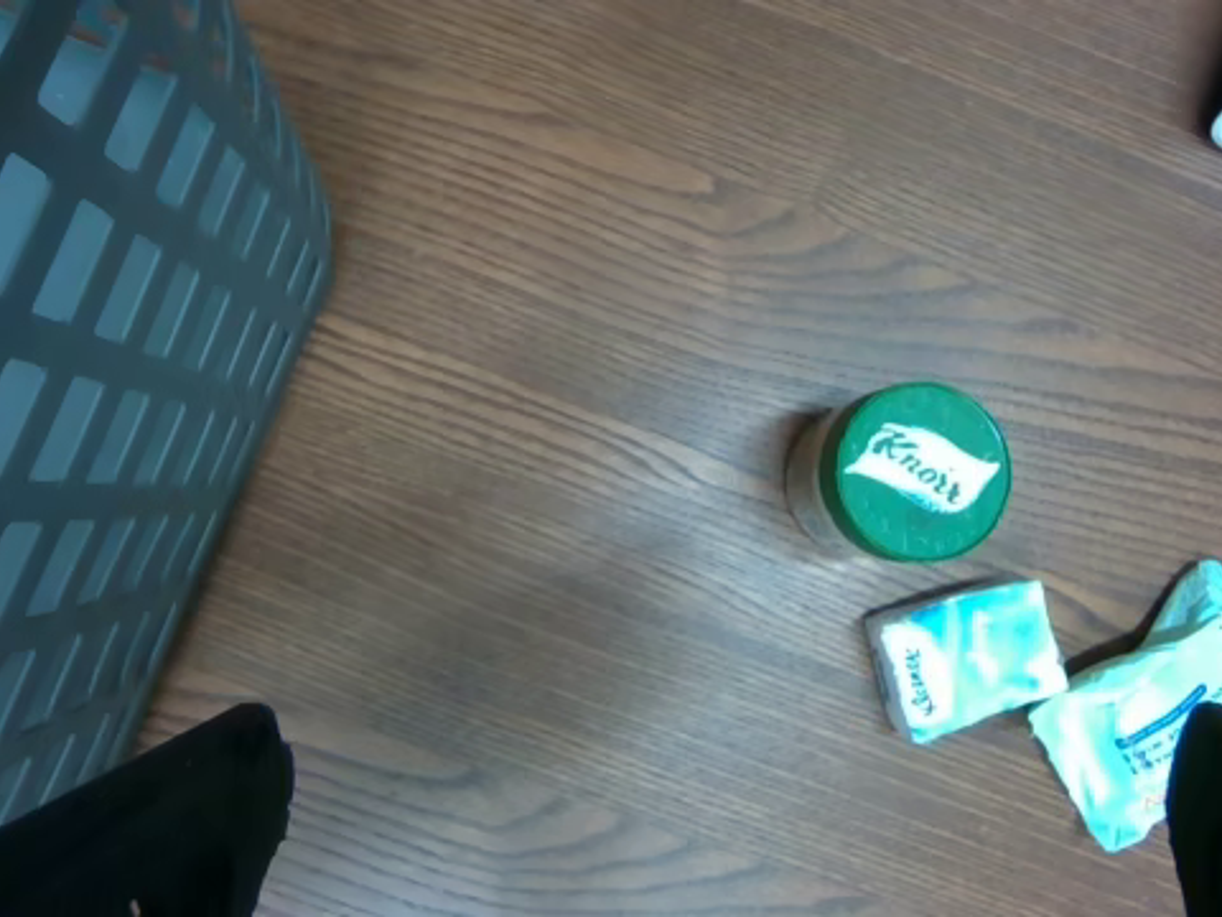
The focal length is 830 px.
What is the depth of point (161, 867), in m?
0.07
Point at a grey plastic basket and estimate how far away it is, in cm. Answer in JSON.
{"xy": [103, 217], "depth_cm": 17.9}
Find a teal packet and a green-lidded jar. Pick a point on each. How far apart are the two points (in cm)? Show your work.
Teal packet: pixel (968, 653), depth ≈ 35.0 cm
Green-lidded jar: pixel (899, 462), depth ≈ 29.4 cm
Difference across the image ≈ 9.2 cm
Depth difference = 35.0 − 29.4 = 5.6 cm
Total distance = √(difference across the image² + depth difference²) = √(9.2² + 5.6²) = 10.8 cm
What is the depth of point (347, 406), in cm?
36.1
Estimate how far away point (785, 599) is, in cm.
37.3
